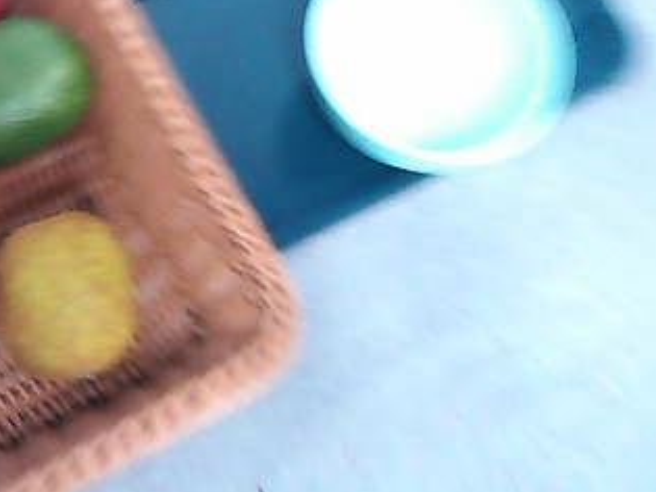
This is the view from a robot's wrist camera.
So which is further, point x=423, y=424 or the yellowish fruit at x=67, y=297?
Point x=423, y=424
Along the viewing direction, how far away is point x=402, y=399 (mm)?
455 millimetres
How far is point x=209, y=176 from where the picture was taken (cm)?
40.6 centimetres
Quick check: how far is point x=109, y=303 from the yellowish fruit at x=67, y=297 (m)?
0.018 metres
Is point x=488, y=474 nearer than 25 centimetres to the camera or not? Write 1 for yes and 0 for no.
0
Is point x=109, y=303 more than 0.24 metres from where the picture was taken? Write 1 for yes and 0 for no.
1
